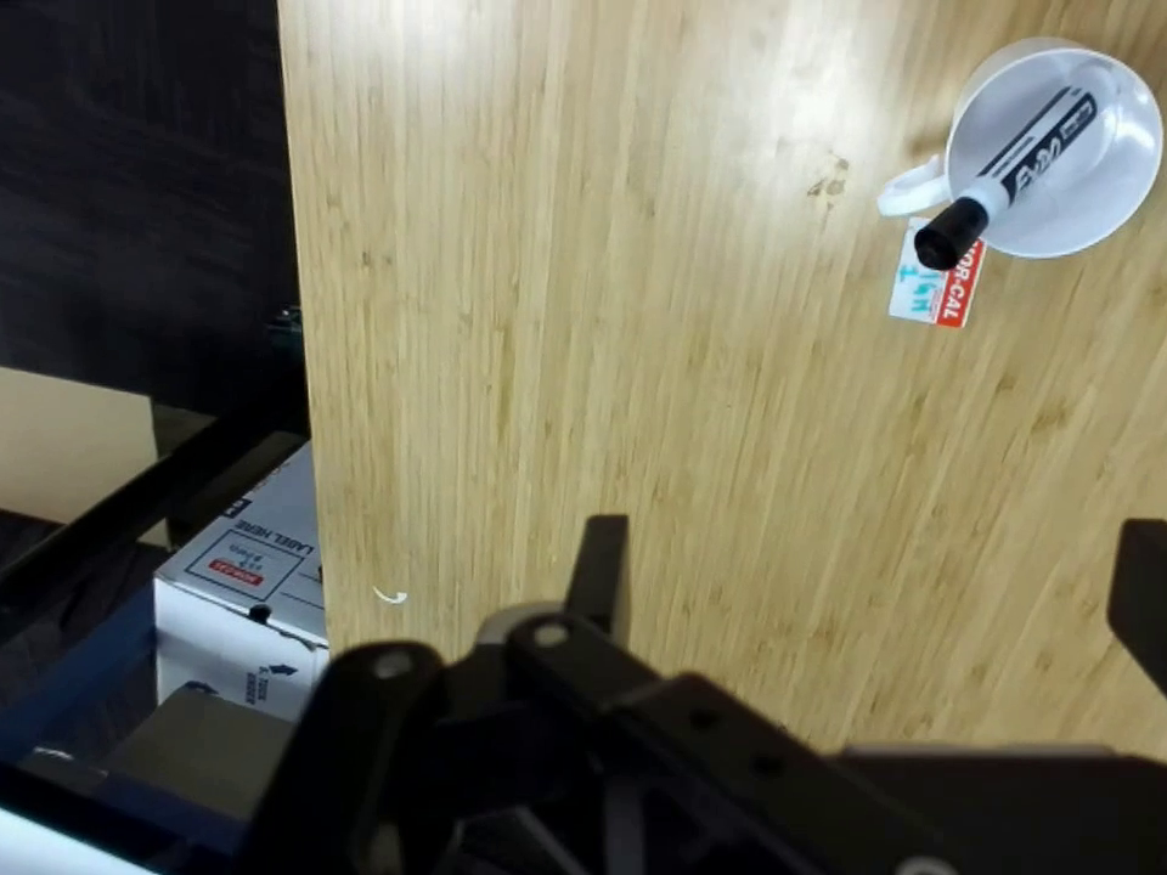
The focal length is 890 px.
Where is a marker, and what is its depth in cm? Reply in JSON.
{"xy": [1013, 176], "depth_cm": 31.7}
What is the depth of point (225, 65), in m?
1.205
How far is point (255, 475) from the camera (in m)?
1.261
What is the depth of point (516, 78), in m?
0.430
